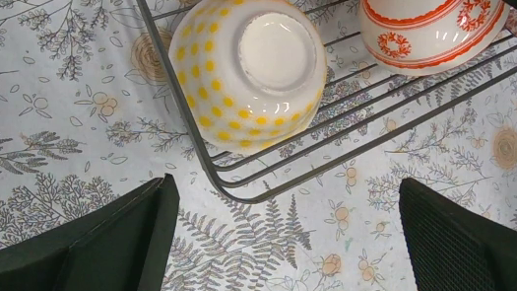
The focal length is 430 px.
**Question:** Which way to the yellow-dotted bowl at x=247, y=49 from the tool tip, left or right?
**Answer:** left

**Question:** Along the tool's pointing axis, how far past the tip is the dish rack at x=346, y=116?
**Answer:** 6.6 in

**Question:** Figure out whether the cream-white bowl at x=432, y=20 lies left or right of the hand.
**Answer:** right

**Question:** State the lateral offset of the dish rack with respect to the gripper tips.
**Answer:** right 2.0 in

